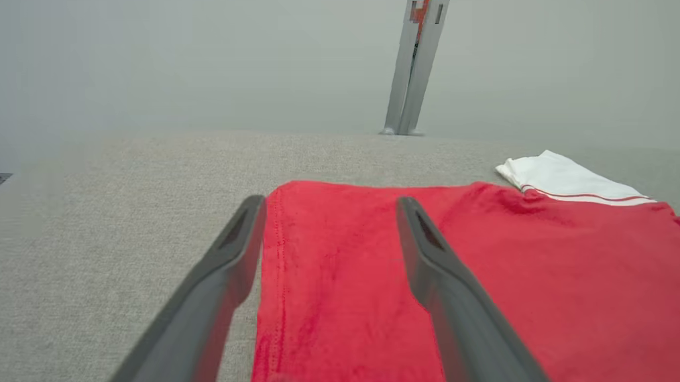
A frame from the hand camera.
Query: Who's closer to the camera, the surface at (487, 155) or the surface at (267, 183)?
a) the surface at (267, 183) b) the surface at (487, 155)
Result: a) the surface at (267, 183)
Query: Check if the surface at (471, 327) is closer to camera than the surface at (251, 330).
a) No b) Yes
Result: b) Yes
Query: Camera-to-surface at (117, 299) range?
a) 21.0 cm b) 10.9 cm
Result: a) 21.0 cm
Query: What depth does the camera see the surface at (647, 299) at?
a) 12.0 cm b) 25.2 cm c) 111.3 cm d) 52.9 cm
Result: b) 25.2 cm
Query: What's the distance between the surface at (471, 327) and the surface at (117, 299)?
a) 23.2 cm b) 10.1 cm c) 15.3 cm d) 35.0 cm
Result: a) 23.2 cm
Query: Camera distance of the surface at (367, 374)?
a) 18.3 cm b) 39.8 cm
Result: a) 18.3 cm
Query: What's the straight distance from the surface at (367, 374) over to the surface at (251, 330)?
a) 4.8 cm b) 7.5 cm
Result: b) 7.5 cm
